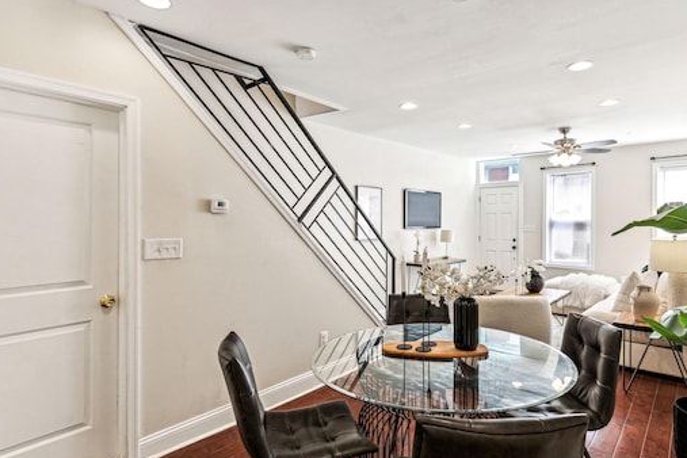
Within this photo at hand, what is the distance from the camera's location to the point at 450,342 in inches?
94.1

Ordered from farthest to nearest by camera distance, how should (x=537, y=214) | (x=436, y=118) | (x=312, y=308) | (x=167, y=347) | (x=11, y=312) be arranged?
(x=537, y=214)
(x=436, y=118)
(x=312, y=308)
(x=167, y=347)
(x=11, y=312)

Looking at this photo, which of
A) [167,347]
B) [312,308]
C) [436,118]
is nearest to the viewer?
[167,347]

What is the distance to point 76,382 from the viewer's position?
7.94 feet

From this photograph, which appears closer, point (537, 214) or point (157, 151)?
point (157, 151)

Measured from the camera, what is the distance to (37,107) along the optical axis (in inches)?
88.0

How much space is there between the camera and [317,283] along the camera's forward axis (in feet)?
11.6

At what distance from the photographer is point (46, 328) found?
2312 millimetres

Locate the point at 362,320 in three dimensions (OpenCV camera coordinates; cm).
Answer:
(19, 85, 392)

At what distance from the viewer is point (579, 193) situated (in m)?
6.68

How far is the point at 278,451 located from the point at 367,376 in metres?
0.49

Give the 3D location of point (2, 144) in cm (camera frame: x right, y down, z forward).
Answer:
(-163, -41, 215)

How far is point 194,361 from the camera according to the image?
9.13 ft

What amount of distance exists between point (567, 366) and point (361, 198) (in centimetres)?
366

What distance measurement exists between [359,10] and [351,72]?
38.0 inches

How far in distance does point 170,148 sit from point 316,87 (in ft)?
4.72

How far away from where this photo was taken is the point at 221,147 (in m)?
2.89

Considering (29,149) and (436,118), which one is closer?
(29,149)

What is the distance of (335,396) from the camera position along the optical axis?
3416 millimetres

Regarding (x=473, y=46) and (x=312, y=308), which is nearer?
(x=473, y=46)

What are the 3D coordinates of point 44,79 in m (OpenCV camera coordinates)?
(-1.46, -0.73, 2.17)

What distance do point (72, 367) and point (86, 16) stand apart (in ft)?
6.13

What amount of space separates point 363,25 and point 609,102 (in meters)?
2.82
